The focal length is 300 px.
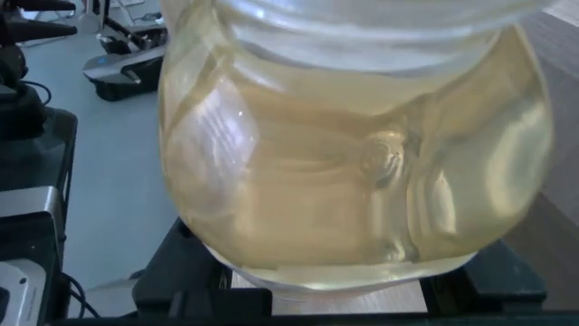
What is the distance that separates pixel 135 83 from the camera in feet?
5.361

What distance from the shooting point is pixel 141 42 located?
1.689m

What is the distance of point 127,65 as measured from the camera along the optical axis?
157.6 cm

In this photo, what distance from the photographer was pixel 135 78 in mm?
1618

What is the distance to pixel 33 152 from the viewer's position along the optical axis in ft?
1.610

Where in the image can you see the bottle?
[362, 154]
